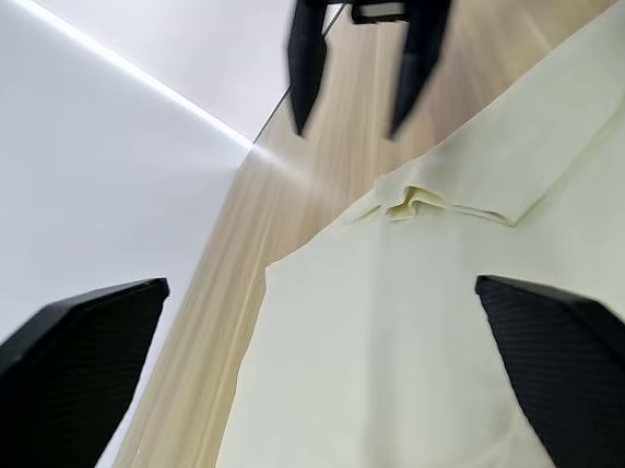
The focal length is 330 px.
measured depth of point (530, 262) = 164 millimeters
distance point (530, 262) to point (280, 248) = 310 millimeters
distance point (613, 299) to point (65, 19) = 1128 millimeters
